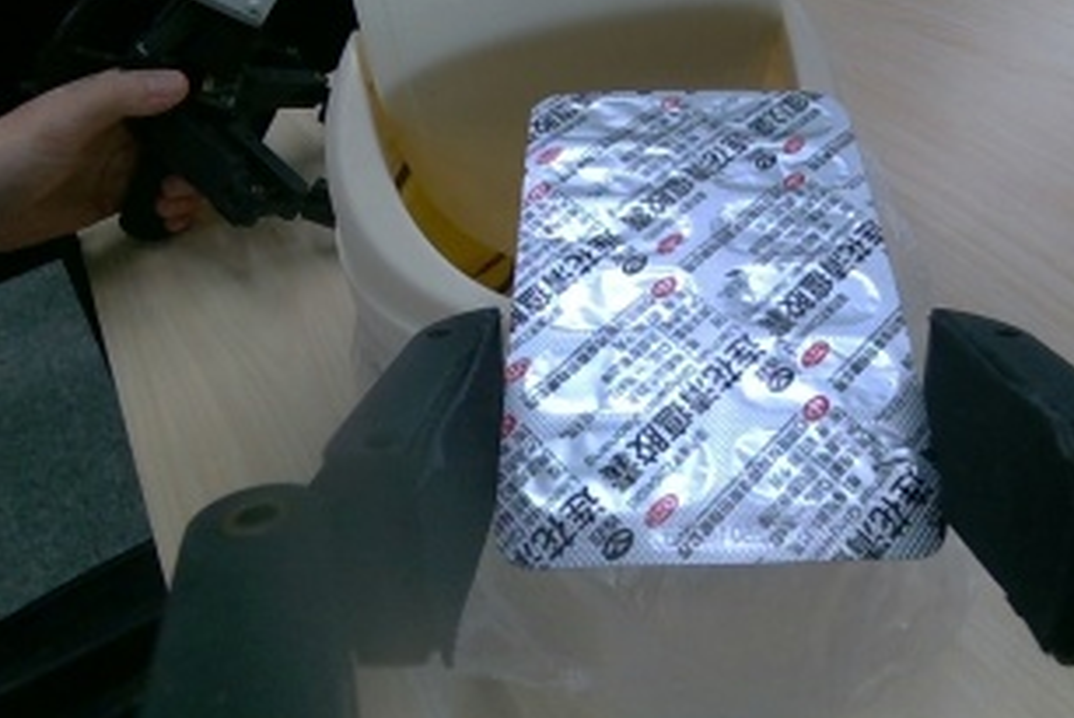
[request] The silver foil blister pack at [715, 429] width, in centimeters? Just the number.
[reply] 5.0
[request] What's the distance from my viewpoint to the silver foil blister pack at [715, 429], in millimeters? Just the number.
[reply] 90
